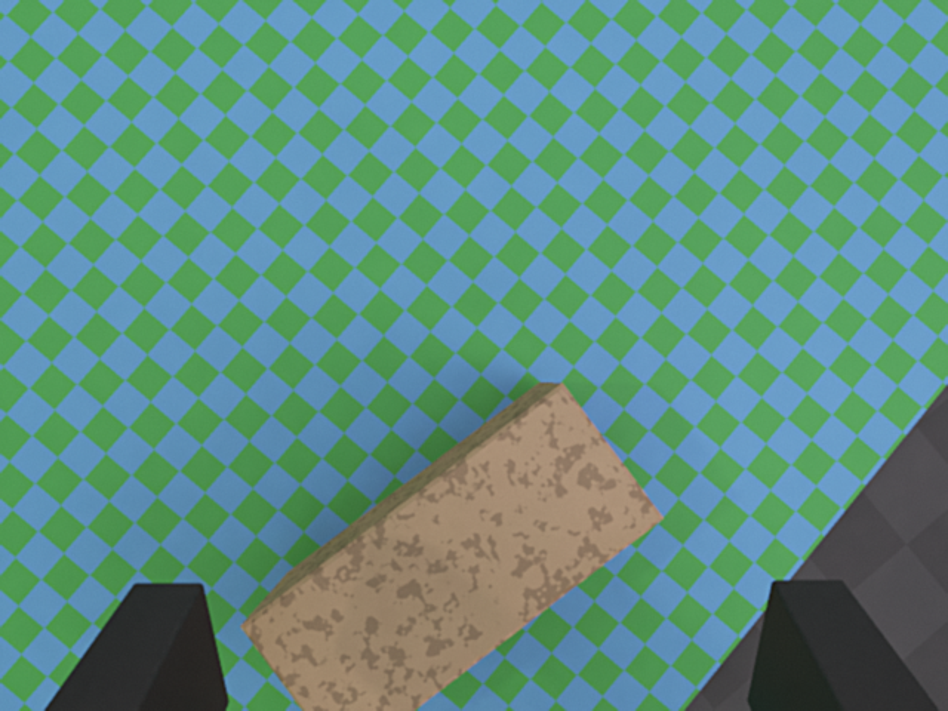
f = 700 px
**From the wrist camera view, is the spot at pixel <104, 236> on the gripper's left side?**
Yep

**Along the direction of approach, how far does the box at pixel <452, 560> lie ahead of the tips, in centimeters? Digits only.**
3.2

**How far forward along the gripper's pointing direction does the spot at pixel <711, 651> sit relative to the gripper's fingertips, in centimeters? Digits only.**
5.4

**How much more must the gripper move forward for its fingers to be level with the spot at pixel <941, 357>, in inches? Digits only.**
3.4

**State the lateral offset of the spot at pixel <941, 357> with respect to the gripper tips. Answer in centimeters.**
right 11.3

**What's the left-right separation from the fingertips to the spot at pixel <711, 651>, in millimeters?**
right 55

